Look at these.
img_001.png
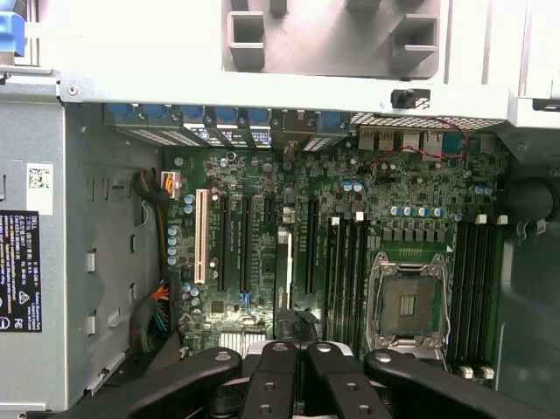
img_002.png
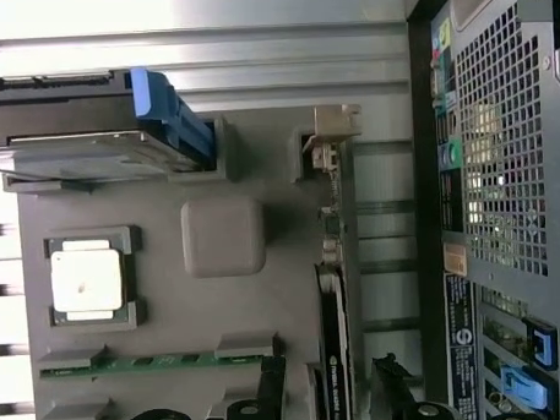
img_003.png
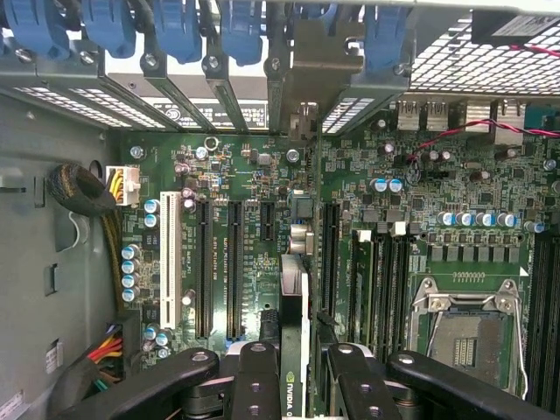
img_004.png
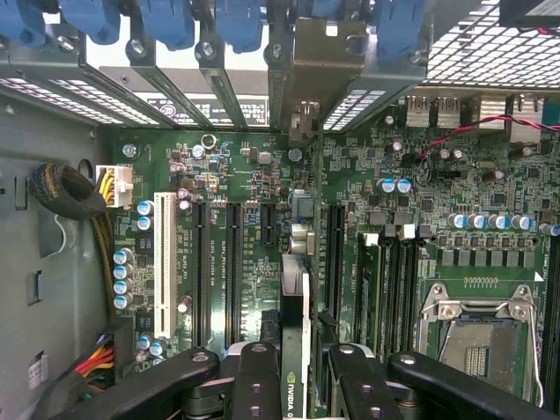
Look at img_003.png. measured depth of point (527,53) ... 130 millimeters.
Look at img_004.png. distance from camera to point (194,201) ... 209 millimeters.
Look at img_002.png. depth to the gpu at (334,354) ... 241 millimeters.
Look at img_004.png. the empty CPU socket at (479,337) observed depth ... 220 millimeters.
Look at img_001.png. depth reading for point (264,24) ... 325 millimeters.
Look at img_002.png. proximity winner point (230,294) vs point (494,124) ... Point (494,124).
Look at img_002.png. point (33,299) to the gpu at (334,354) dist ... 203 millimeters.
